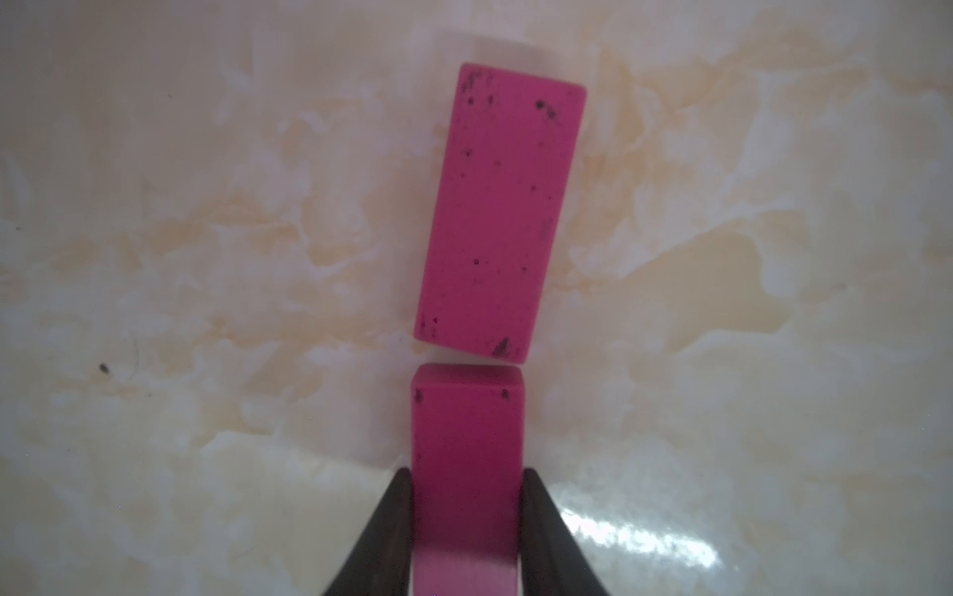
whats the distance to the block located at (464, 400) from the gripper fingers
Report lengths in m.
0.031
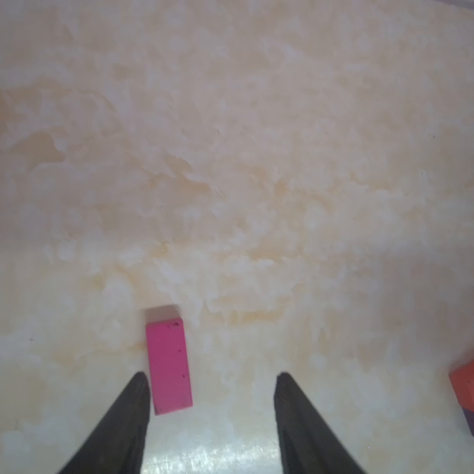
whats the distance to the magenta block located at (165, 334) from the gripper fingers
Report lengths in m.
0.111
